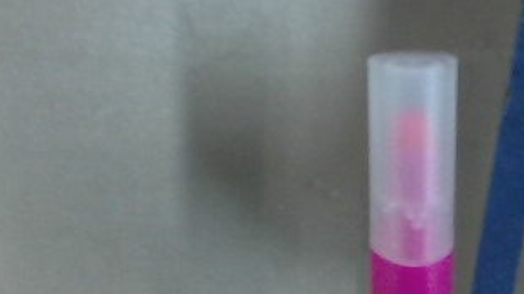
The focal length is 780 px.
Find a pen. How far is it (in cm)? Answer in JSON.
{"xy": [409, 83], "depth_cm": 13.6}
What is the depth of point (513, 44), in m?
0.168
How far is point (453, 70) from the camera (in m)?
0.141
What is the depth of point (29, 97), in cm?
17.2
